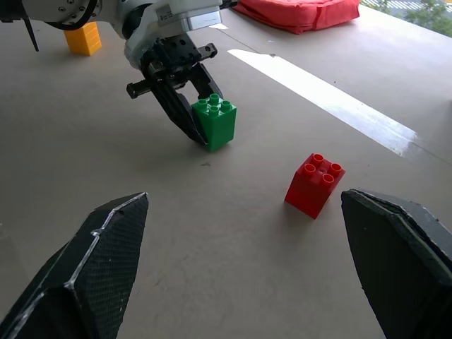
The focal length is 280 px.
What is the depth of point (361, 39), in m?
0.47
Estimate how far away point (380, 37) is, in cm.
49.0
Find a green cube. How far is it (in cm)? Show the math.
Position in the image: (215, 112)
Endpoints: (210, 95), (226, 143)
Apparent size = sqrt((226 - 210)**2 + (143 - 95)**2) = 51 px
Physical size ~ 4.8 cm
Distance = focal length * physical size / apparent size = 280 * 4.8 / 51 = 26.4 cm
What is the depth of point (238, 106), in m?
0.32
